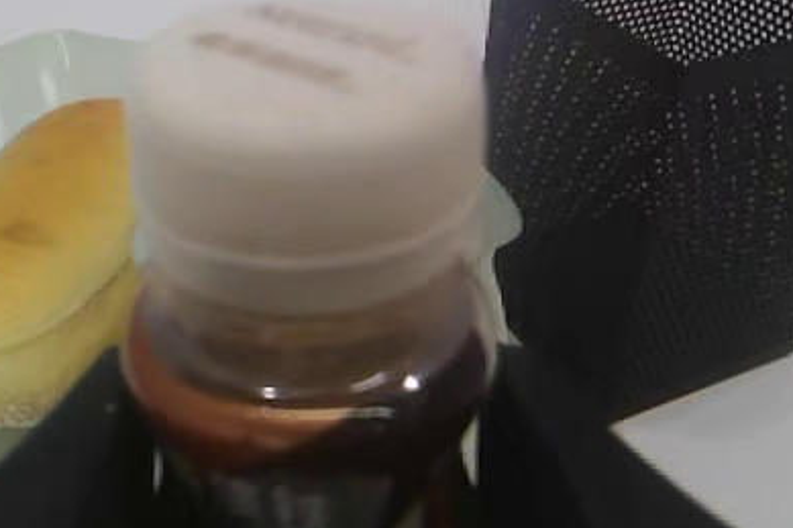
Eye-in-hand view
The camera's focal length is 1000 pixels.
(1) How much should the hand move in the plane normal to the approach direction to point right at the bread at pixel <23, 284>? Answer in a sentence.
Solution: To center the bread at pixel <23, 284> on the tool axis, the gripper moves 63 mm left and 32 mm down.
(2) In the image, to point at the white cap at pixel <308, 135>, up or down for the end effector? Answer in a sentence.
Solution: Nudge it up.
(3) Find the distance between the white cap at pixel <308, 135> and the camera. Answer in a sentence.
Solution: The camera is 85 mm from the white cap at pixel <308, 135>.
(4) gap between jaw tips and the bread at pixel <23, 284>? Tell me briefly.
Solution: 117 mm in a straight line.
